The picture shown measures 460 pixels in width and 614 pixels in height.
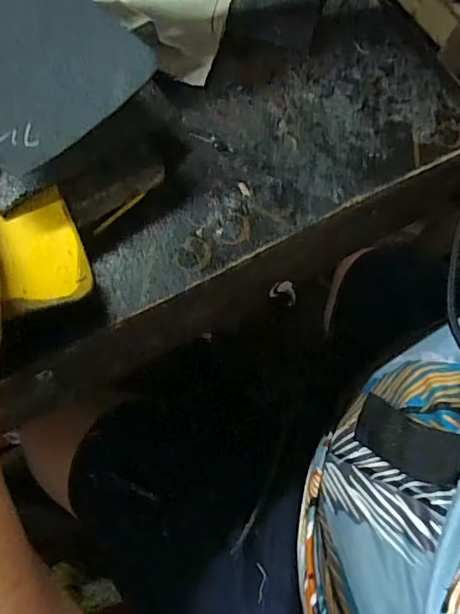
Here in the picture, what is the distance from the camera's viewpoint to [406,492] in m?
0.289

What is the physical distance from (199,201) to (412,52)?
0.568ft

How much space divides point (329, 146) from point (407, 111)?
57mm

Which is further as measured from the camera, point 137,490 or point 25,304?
point 137,490

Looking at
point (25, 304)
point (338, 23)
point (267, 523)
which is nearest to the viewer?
point (25, 304)

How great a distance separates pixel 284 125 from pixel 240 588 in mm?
300

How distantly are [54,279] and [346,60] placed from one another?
0.218m

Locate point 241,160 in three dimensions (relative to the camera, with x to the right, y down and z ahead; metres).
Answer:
(0.006, -0.079, 0.280)

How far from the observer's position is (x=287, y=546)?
14.22 inches

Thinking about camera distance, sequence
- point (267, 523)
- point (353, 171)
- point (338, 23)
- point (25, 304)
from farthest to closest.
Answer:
point (267, 523)
point (338, 23)
point (353, 171)
point (25, 304)

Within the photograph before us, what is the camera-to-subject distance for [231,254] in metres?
0.259

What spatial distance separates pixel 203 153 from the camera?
0.280m

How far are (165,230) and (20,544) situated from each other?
5.96 inches

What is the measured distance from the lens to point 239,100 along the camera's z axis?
295 mm

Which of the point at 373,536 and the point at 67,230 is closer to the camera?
the point at 67,230

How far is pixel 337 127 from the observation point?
0.295 metres

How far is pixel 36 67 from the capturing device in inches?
8.86

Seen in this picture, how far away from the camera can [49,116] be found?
21.9 cm

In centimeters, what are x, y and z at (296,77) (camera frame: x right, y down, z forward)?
(3.8, -13.4, 30.4)

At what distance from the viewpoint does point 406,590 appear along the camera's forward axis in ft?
0.903

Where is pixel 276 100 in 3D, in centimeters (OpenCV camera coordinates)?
(2.6, -11.8, 29.8)

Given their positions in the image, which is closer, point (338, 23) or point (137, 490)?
point (338, 23)

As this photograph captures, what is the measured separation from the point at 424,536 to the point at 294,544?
0.367 feet
